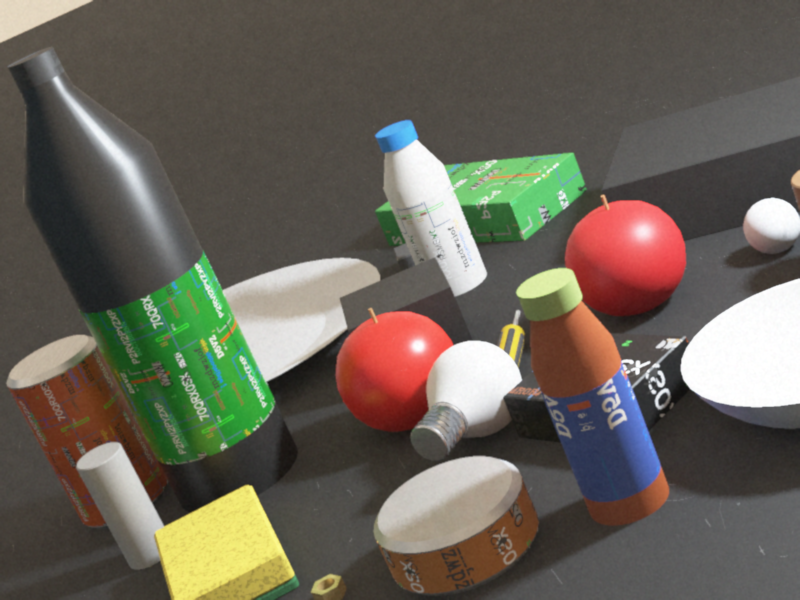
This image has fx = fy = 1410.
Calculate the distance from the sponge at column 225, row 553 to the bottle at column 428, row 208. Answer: That's roughly 369 mm.
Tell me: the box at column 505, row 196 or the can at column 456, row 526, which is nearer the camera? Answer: The can is closest.
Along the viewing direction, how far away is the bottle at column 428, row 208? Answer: Around 1084 mm.
